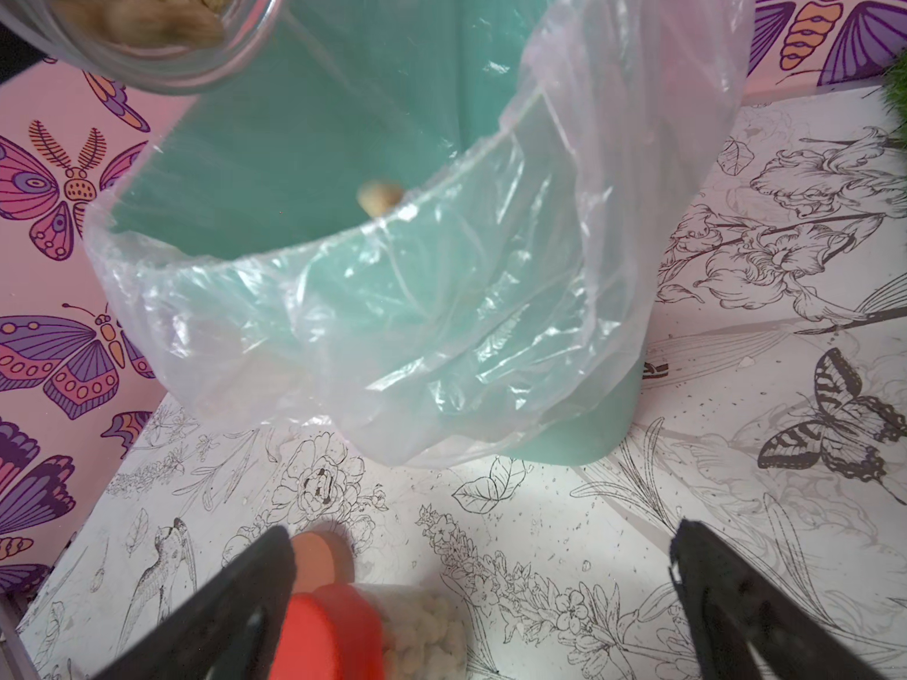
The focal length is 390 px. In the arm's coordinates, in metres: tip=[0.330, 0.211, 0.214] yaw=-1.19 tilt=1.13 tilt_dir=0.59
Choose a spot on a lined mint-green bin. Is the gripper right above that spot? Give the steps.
Lined mint-green bin: pixel (443, 331)
Spot straight below the gripper: (616, 596)
Error right in the picture ≈ 0.000 m
Error up in the picture ≈ 0.043 m
Picture right, in the arm's axes = (cos(yaw), sin(yaw)) = (cos(-1.19), sin(-1.19)) = (0.372, -0.928)
Picture up, in the arm's axes = (-sin(yaw), cos(yaw)) = (0.928, 0.372)
Move = error right × picture right + error up × picture up = 0.000 × (0.372, -0.928) + 0.043 × (0.928, 0.372) = (0.040, 0.016) m
Target = tip + move = (0.330, 0.211) + (0.040, 0.016) = (0.370, 0.227) m
Length of the move = √(0.040² + 0.016²) = 0.043 m
Lined up (within 0.02 m)? 0.043 ≥ 0.02, so no
